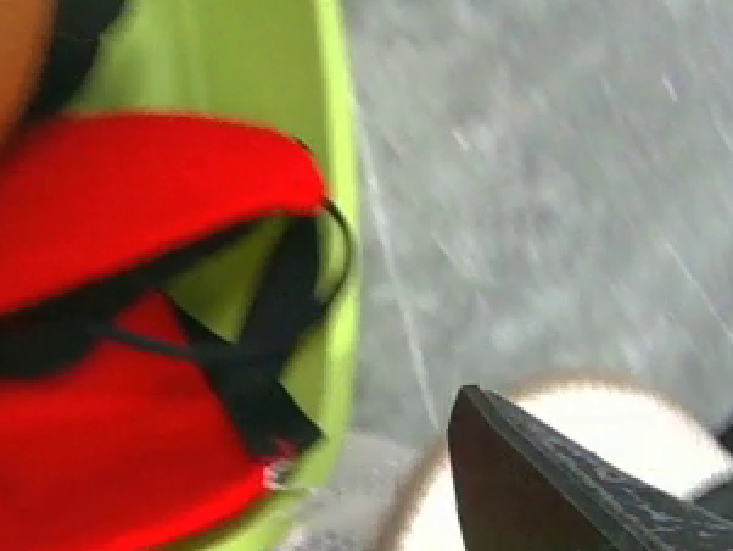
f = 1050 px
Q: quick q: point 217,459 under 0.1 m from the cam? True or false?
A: False
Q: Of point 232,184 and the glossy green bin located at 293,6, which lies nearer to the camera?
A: point 232,184
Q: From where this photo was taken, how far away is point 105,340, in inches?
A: 12.0
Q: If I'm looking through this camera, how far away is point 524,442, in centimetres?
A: 12.1
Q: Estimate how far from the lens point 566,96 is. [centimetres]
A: 48.9
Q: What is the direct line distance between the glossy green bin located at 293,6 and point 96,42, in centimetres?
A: 10.1
